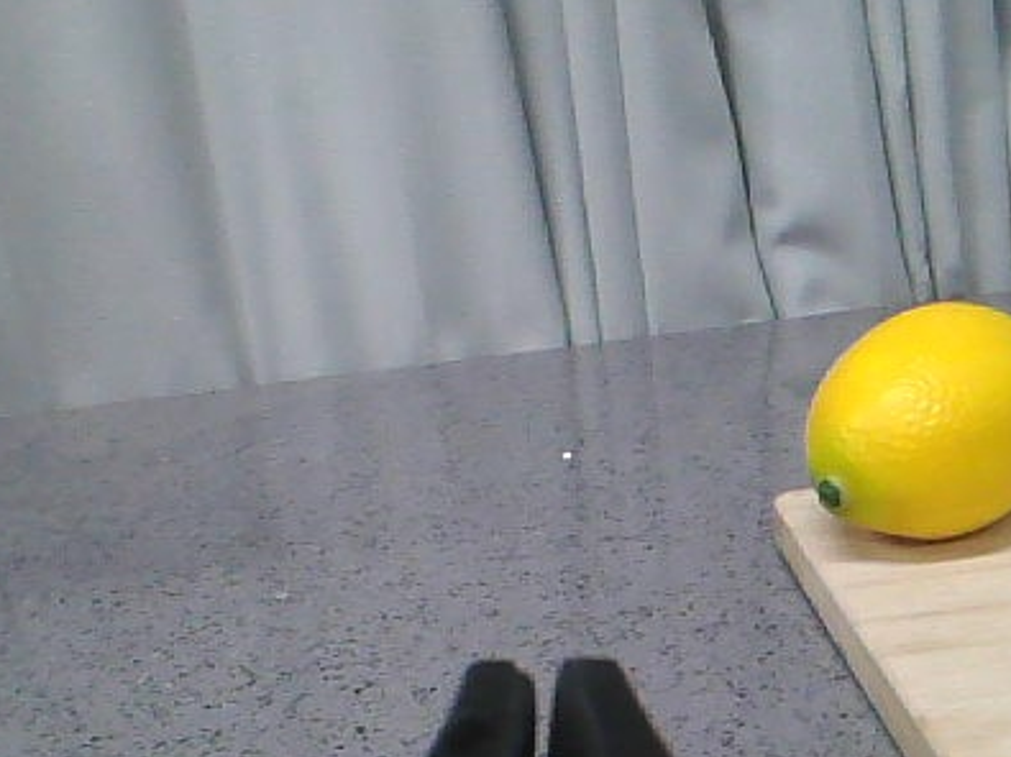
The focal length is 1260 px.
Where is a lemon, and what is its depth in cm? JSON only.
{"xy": [940, 418], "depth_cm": 35.2}
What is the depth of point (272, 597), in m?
0.446
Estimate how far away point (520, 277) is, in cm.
73.4
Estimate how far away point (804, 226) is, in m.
0.735
